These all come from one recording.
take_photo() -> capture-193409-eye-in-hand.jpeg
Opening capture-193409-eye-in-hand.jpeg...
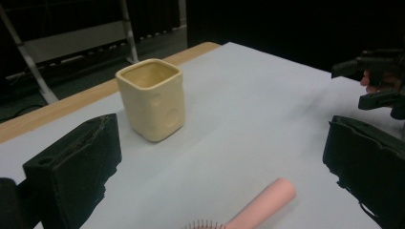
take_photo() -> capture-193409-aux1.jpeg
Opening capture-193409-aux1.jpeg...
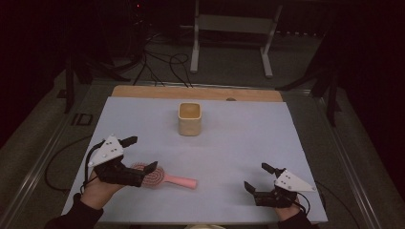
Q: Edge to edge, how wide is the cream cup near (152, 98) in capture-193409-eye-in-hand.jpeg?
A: Approximately 3.8 inches.
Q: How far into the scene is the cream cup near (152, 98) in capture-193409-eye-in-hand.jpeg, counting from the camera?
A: Approximately 11.4 inches.
